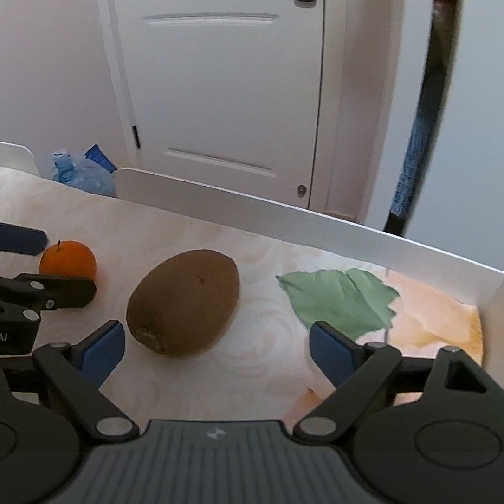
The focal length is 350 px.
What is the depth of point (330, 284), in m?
0.19
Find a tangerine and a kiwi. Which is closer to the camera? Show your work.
Tangerine: pixel (67, 259), depth ≈ 18.9 cm
Kiwi: pixel (183, 305), depth ≈ 15.6 cm
Comparison: 15.6 < 18.9
Answer: kiwi
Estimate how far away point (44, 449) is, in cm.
4.8
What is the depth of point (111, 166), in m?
1.35
